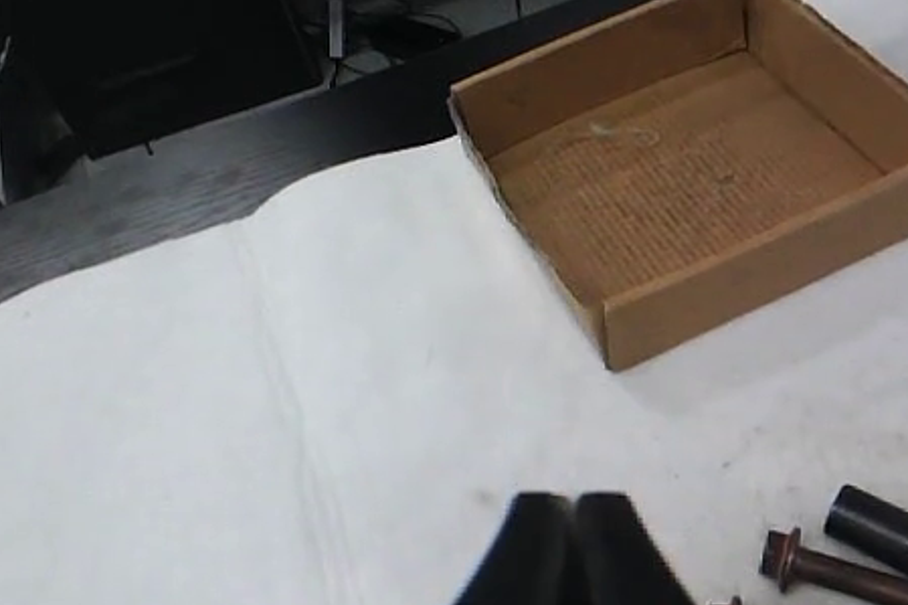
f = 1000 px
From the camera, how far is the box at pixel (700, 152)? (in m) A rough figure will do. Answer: 0.45 metres
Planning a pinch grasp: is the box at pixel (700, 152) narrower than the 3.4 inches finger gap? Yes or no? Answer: no
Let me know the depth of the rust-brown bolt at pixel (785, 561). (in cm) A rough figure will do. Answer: 30 centimetres
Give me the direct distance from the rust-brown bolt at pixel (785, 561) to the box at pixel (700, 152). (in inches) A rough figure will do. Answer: 8 inches
